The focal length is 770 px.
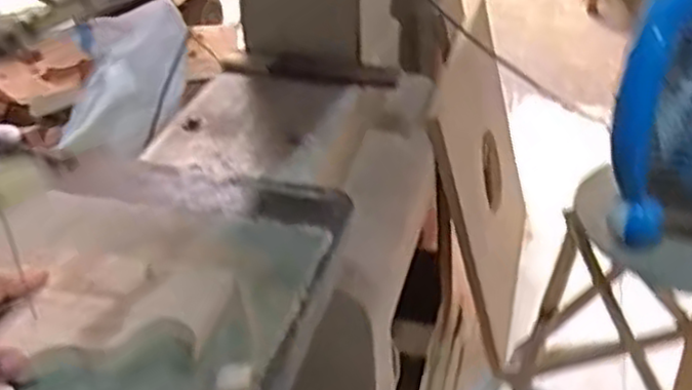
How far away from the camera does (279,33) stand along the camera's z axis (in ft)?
3.554

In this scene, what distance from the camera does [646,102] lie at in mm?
686

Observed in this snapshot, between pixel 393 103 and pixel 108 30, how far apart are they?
489mm

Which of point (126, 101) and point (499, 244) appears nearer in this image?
point (126, 101)

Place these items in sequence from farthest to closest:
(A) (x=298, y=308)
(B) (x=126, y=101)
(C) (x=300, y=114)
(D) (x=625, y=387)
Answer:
(D) (x=625, y=387) > (B) (x=126, y=101) > (C) (x=300, y=114) > (A) (x=298, y=308)

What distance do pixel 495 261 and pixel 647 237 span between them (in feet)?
2.579

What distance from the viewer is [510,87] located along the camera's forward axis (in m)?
2.467

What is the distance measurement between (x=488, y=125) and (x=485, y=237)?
221mm

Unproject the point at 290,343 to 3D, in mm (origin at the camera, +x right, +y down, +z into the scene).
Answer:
(-42, 114, 600)

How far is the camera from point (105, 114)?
43.56 inches

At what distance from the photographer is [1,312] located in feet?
2.065

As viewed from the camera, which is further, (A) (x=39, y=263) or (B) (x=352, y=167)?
(B) (x=352, y=167)

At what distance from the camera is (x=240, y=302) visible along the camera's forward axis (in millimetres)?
625

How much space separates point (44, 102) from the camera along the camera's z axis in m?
1.142

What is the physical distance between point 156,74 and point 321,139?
1.050 ft

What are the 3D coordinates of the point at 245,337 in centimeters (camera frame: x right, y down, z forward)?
(-7.4, 10.5, 58.3)

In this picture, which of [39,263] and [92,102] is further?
[92,102]

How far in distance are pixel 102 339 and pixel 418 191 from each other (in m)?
0.570

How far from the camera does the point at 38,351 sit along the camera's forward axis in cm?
58.0

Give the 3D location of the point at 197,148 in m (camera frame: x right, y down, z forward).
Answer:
(-0.175, -0.055, 0.931)

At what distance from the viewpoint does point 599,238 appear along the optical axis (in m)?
0.842

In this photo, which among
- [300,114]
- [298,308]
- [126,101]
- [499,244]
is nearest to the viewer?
[298,308]

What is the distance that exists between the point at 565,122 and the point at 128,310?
6.980 ft
